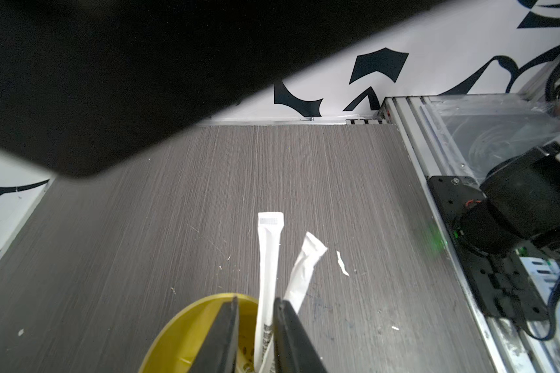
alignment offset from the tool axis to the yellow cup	left: 6.1 cm / down: 9.4 cm
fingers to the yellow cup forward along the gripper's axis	3.9 cm
